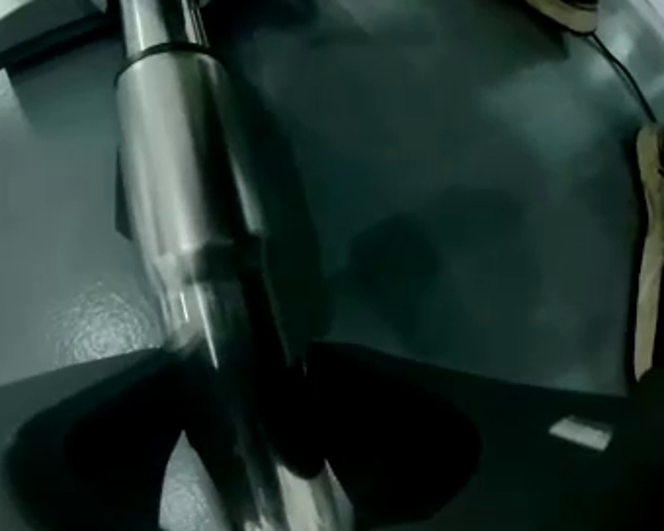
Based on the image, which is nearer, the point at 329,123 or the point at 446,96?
the point at 329,123

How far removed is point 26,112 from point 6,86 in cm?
4.0

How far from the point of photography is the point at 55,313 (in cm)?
9.9

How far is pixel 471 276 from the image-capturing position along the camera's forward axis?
170mm

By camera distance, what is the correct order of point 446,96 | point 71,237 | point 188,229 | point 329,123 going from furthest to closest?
1. point 446,96
2. point 329,123
3. point 71,237
4. point 188,229

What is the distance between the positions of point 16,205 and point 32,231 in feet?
0.07

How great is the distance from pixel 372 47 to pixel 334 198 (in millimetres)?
130

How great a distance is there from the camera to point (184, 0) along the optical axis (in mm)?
90

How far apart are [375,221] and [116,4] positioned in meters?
0.19

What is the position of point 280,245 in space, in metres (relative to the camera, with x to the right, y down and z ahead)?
(-0.024, -0.009, 0.138)

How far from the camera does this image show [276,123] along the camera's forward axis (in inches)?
5.84

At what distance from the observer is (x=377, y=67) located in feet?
0.59

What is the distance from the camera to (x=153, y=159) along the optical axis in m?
0.08

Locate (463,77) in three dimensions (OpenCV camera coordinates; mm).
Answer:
(114, -142, 206)

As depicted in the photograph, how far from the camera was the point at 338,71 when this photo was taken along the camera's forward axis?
169 mm

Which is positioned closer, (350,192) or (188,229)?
(188,229)

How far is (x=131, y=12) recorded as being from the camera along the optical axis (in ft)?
0.26

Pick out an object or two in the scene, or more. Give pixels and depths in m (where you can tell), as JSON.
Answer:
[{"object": "chrome tube", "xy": [176, 141], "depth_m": 0.082}, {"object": "nozzle", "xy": [165, 8]}]
